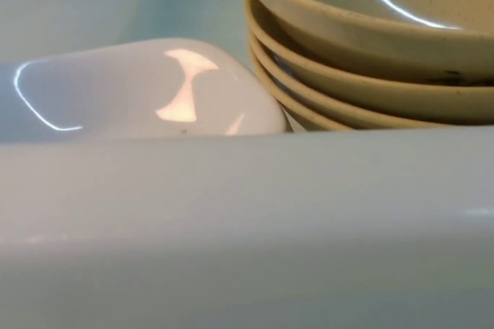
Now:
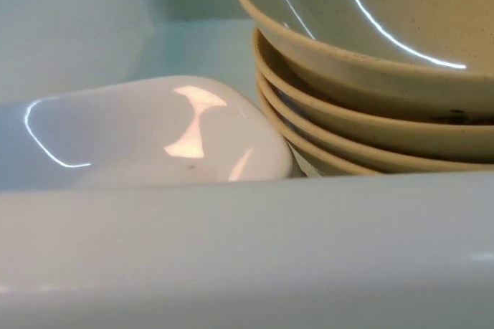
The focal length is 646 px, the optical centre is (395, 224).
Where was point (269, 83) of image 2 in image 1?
[261, 44]
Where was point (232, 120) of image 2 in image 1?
[224, 84]
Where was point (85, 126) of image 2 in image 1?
[76, 89]
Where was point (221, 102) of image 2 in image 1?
[213, 65]
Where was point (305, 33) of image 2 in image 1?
out of view
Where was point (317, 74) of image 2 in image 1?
[311, 34]
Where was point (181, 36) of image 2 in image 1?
[173, 1]
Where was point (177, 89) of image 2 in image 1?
[168, 52]
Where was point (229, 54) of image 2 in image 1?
[222, 19]
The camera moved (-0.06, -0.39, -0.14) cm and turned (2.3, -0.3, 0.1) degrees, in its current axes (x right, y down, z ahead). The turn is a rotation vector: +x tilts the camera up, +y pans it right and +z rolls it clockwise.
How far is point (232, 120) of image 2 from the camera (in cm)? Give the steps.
Match in image 1: (224, 84)
Lens distortion: small
With the camera's turn undone = (224, 84) rotated by (-2.3, 0.3, -0.1) degrees = (229, 111)
Shift in y = 111 − 120 = -9 px, too small to triangulate
Depth ≈ 30.4 cm
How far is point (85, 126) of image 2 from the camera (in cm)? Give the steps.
Match in image 1: (76, 89)
Lens distortion: small
With the camera's turn undone = (76, 89) rotated by (-2.3, 0.3, -0.1) degrees = (82, 117)
Shift in y = 117 − 126 = -9 px, too small to triangulate
Depth ≈ 30.1 cm
